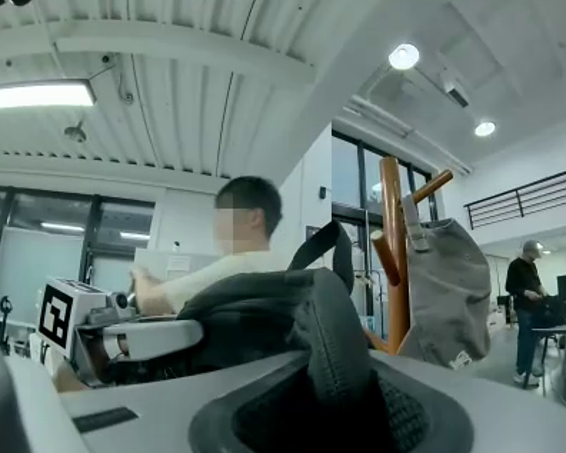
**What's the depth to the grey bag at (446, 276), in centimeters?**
19.3

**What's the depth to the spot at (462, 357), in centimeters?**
16.3

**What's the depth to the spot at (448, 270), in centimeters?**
19.7

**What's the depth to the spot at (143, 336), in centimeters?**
17.3

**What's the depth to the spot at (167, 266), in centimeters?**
214.5

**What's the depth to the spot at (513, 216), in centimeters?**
346.5

